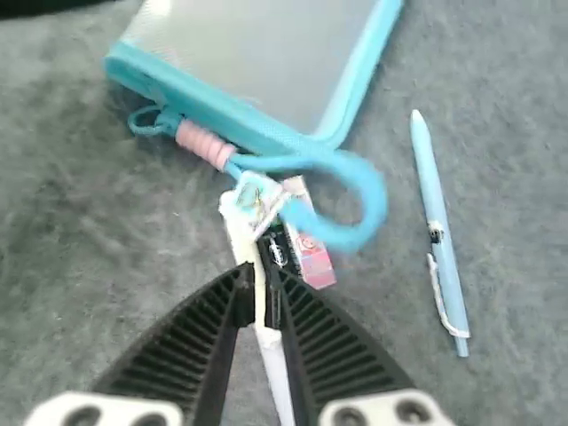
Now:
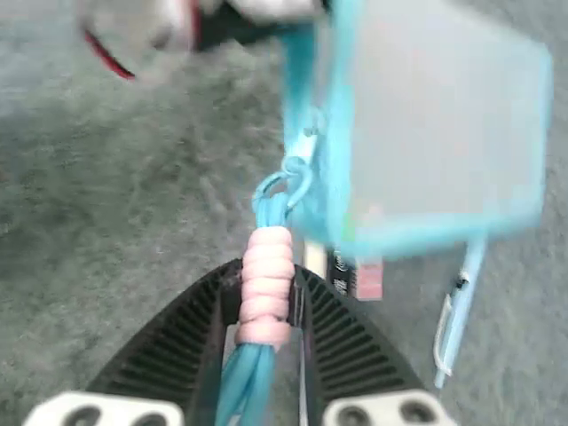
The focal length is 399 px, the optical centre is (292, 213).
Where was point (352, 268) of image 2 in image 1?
[293, 258]
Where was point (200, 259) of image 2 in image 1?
[110, 310]
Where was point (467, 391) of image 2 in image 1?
[472, 350]
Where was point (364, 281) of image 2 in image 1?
[310, 269]
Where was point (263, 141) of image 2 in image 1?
[143, 152]
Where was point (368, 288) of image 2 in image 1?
[318, 275]
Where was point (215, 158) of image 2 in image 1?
[91, 190]
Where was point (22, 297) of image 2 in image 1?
out of view
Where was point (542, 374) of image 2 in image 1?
[551, 300]
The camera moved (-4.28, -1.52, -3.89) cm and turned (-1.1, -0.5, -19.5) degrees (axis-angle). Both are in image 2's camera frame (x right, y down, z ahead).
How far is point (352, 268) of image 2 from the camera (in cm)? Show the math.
Same point in image 1: (293, 258)
Lens distortion: small
Corrected for the turn = (293, 258) rotated by (1.1, 0.5, 19.5) degrees = (283, 249)
Shift in x = 283 − 352 = -69 px
Pixels from centre = 283 − 292 = -9 px
Depth = (focal length × move right − pixels from centre × move ahead) / shift = (399 × (-4.28) − (-9) × (-3.89)) / (-69) = (-1707.72 − 35.01) / (-69) = -1742.73 / (-69) = 25.3 cm
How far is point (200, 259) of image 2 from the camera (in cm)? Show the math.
Same point in image 1: (110, 310)
Lens distortion: small
Corrected for the turn = (110, 310) rotated by (1.1, 0.5, 19.5) degrees = (94, 237)
Shift in x = 94 − 200 = -106 px
Pixels from centre = 94 − 292 = -198 px
Depth = (focal length × move right − pixels from centre × move ahead) / shift = (399 × (-4.28) − (-198) × (-3.89)) / (-106) = (-1707.72 − 770.22) / (-106) = -2477.94 / (-106) = 23.4 cm
